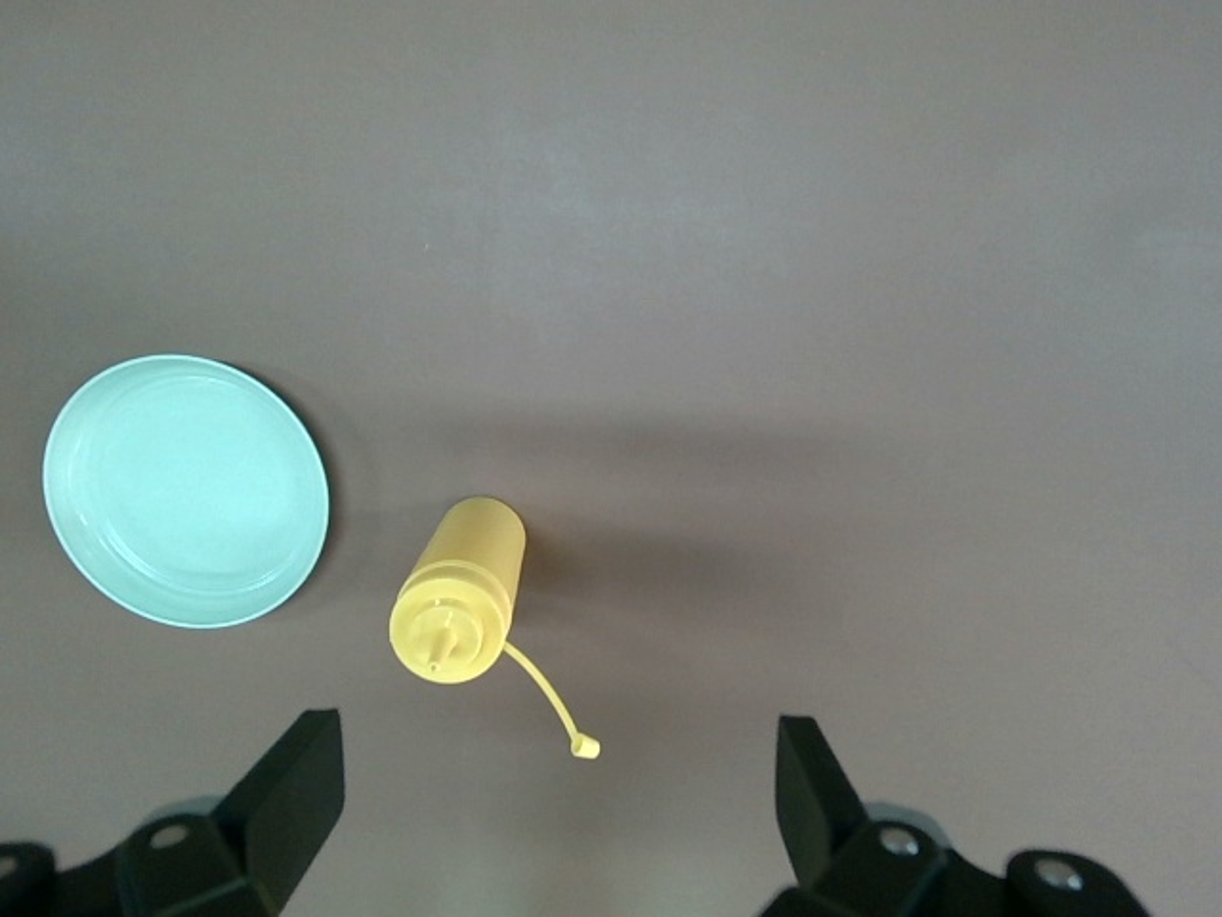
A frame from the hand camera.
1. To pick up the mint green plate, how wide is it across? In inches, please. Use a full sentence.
The width of the mint green plate is 7.8 inches.
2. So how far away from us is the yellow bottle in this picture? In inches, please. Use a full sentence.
The z-distance from the camera to the yellow bottle is 14.9 inches.
